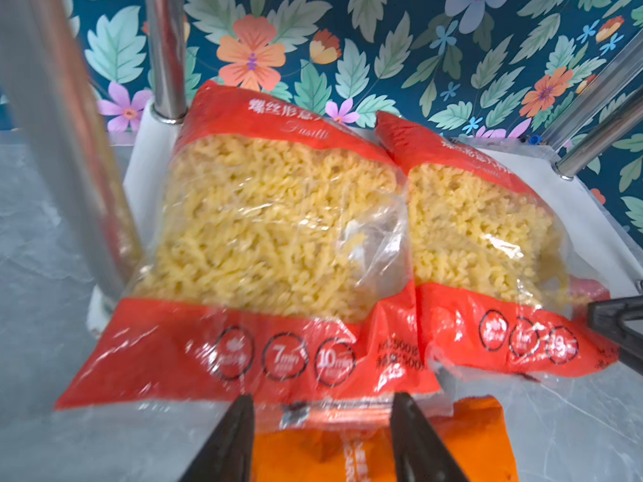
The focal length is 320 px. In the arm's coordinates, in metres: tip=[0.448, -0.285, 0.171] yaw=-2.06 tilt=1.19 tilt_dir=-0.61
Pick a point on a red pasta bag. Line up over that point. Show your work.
Red pasta bag: at (503, 300)
Going straight down, the gripper lands at: (261, 468)
Offset right in the picture ~ 0.126 m
Offset up in the picture ~ 0.074 m
Picture right, in the arm's axes = (cos(yaw), sin(yaw)) = (cos(-2.06), sin(-2.06)) = (-0.470, -0.883)
Picture up, in the arm's axes = (-sin(yaw), cos(yaw)) = (0.883, -0.470)
Move = offset right * picture right + offset up * picture up = 0.126 * (-0.470, -0.883) + 0.074 * (0.883, -0.470) = (0.006, -0.146) m
New position = tip + move = (0.448, -0.285) + (0.006, -0.146) = (0.454, -0.431) m
Distance to move = sqrt(0.006**2 + (-0.146)**2) = 0.146 m
Lined up before moving (within 0.02 m)? 0.146 >= 0.02, so no
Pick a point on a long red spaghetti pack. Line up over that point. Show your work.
Long red spaghetti pack: at (270, 306)
Going straight down, the gripper lands at: (261, 468)
Offset right in the picture ~ -0.017 m (measured in the arm's xy plane; from this camera angle, the point appears right of the landing spot)
Offset up in the picture ~ 0.052 m
Picture right, in the arm's axes = (cos(yaw), sin(yaw)) = (cos(-2.06), sin(-2.06)) = (-0.470, -0.883)
Picture up, in the arm's axes = (-sin(yaw), cos(yaw)) = (0.883, -0.470)
Move = offset right * picture right + offset up * picture up = -0.017 * (-0.470, -0.883) + 0.052 * (0.883, -0.470) = (0.054, -0.009) m
New position = tip + move = (0.448, -0.285) + (0.054, -0.009) = (0.502, -0.294) m
Distance to move = sqrt(0.054**2 + (-0.009)**2) = 0.055 m
Lined up before moving (within 0.02 m)? 0.055 >= 0.02, so no
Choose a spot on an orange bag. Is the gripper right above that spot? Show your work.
Orange bag: at (314, 470)
Going straight down, the gripper lands at: (261, 468)
Offset right in the picture ~ 0.024 m
Offset up in the picture ~ -0.004 m
Picture right, in the arm's axes = (cos(yaw), sin(yaw)) = (cos(-2.06), sin(-2.06)) = (-0.470, -0.883)
Picture up, in the arm's axes = (-sin(yaw), cos(yaw)) = (0.883, -0.470)
Move = offset right * picture right + offset up * picture up = 0.024 * (-0.470, -0.883) + (-0.004) * (0.883, -0.470) = (-0.015, -0.019) m
New position = tip + move = (0.448, -0.285) + (-0.015, -0.019) = (0.433, -0.304) m
Distance to move = sqrt((-0.015)**2 + (-0.019)**2) = 0.024 m
Lined up (within 0.02 m)? 0.024 >= 0.02, so no
